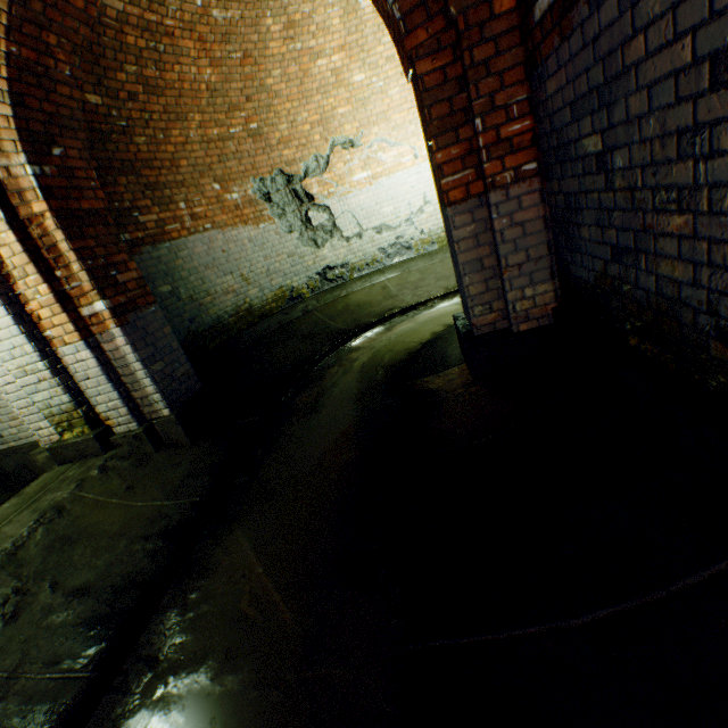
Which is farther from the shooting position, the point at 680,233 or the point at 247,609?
the point at 247,609

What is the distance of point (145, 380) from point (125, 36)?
3.88 metres

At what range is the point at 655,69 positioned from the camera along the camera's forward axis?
1316 mm

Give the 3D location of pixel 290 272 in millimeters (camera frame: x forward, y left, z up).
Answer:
(7051, 1421, 1774)

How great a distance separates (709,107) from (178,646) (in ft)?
10.9

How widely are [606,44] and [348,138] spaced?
6127 millimetres

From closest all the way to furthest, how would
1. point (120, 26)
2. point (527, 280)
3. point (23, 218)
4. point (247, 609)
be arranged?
point (247, 609), point (527, 280), point (23, 218), point (120, 26)

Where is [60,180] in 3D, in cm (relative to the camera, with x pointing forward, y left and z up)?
(323, 269, 163)

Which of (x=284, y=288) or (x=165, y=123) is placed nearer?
(x=165, y=123)

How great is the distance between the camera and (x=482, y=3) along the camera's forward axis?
7.18ft

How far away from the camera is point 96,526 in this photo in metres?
2.94

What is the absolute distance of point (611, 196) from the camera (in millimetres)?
1820

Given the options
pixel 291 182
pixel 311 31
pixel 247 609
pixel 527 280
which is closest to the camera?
pixel 247 609

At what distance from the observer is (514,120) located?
2406 millimetres

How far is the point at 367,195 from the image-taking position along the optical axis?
7.26 m

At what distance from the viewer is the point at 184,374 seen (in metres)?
4.22

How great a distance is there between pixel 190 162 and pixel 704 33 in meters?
6.09

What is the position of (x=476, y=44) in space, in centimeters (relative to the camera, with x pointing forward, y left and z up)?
(227, -70, 199)

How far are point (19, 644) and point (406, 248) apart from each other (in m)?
7.51

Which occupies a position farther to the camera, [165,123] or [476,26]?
[165,123]

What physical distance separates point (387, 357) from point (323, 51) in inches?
197

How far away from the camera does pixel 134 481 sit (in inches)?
134

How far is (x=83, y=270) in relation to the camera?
3.32m
